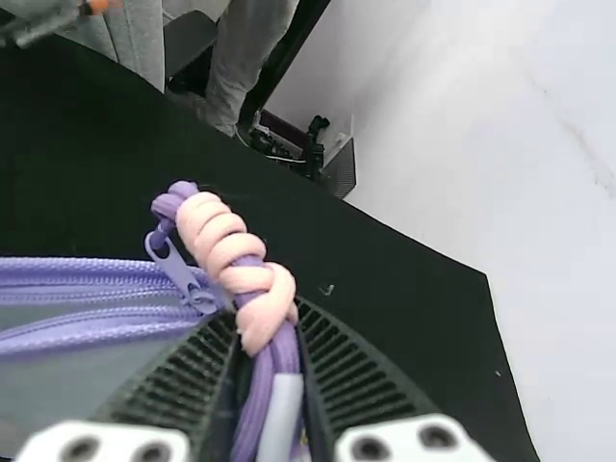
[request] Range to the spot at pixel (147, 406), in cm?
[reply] 8.4 centimetres
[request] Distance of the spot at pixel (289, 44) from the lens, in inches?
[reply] 68.1 inches
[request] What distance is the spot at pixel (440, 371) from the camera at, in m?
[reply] 0.519 metres
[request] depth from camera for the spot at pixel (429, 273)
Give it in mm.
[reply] 620 millimetres
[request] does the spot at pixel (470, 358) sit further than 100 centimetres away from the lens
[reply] no
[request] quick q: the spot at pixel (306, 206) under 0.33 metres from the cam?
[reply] no
